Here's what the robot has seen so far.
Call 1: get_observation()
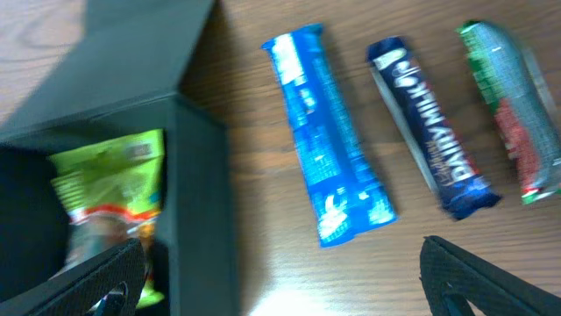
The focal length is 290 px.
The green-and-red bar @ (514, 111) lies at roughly 186 mm from the camera.
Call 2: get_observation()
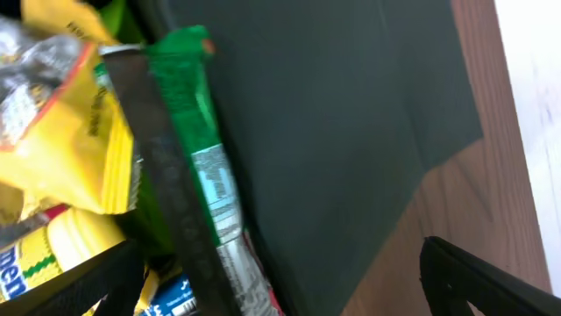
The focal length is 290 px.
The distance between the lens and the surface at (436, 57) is 246 mm.
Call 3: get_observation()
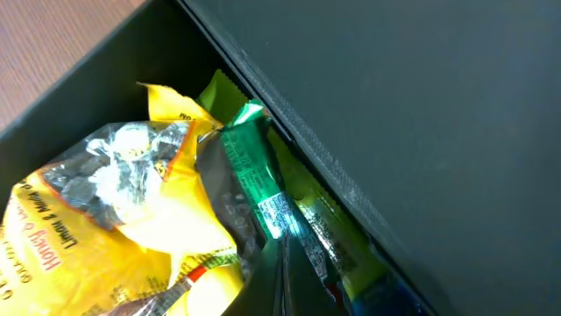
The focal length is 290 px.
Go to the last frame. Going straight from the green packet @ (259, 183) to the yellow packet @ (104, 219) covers 68 mm.
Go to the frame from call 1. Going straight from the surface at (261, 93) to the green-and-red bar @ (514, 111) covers 195 mm.
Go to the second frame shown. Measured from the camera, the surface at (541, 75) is 258 mm away.
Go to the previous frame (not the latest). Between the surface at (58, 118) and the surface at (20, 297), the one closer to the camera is the surface at (20, 297).
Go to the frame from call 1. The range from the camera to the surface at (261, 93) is 273 mm.
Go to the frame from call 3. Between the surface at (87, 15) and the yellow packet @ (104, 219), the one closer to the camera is the yellow packet @ (104, 219).
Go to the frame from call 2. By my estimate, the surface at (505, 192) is 291 mm from the camera.
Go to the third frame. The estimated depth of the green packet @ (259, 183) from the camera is 103 mm.
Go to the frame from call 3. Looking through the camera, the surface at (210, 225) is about 105 mm away.
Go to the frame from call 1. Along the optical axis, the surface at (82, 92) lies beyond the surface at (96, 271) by 172 mm.
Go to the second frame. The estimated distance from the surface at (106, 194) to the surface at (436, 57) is 266 mm.
